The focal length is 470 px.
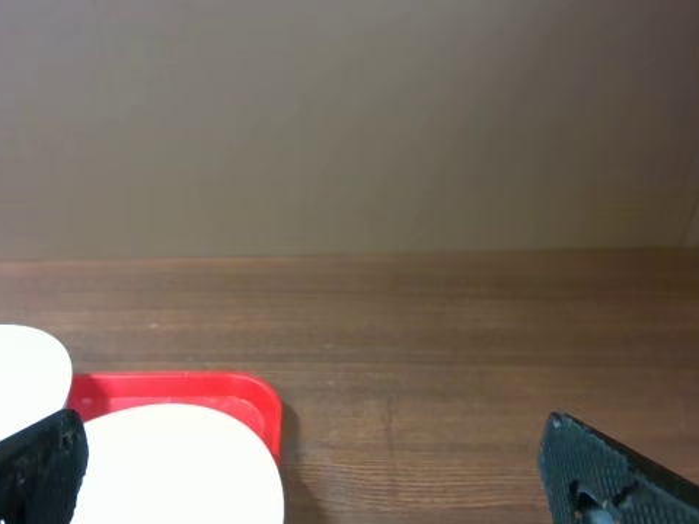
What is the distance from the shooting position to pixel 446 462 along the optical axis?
32.6 centimetres

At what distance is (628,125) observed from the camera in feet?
1.971

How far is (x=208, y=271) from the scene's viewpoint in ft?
1.923

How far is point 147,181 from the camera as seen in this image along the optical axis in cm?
57.5

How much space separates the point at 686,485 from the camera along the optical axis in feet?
0.225

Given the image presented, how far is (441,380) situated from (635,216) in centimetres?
42.4

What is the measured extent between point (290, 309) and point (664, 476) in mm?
451

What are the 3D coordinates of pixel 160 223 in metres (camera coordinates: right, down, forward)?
(-0.247, -0.050, 0.599)

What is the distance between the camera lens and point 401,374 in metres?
0.411

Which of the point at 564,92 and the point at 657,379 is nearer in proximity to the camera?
the point at 657,379

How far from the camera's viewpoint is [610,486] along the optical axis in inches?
3.02

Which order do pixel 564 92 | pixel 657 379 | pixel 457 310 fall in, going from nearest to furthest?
1. pixel 657 379
2. pixel 457 310
3. pixel 564 92

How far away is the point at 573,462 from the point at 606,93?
60.9 centimetres

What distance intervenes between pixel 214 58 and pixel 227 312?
0.940 ft

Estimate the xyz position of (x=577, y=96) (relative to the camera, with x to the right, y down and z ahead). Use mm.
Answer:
(270, -197, 580)

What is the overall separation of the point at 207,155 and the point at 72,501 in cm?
52.8

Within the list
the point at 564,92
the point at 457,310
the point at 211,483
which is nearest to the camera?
the point at 211,483

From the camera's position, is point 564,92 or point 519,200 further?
point 519,200

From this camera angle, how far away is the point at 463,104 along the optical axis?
57.2 cm

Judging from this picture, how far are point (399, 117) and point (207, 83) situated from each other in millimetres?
229

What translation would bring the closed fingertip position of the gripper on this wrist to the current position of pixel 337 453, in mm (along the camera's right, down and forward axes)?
(-2, 99, 234)

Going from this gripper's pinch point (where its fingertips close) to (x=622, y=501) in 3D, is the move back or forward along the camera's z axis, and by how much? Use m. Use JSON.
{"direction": "back", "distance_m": 0.020}

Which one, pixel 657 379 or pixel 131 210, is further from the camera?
pixel 131 210

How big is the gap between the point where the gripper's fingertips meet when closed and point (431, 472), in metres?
0.254

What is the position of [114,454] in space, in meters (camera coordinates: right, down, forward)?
(-0.156, 0.128, 0.301)

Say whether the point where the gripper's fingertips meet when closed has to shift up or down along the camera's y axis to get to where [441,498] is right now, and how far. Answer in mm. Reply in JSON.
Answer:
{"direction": "down", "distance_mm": 114}

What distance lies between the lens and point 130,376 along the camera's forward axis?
36.9 centimetres
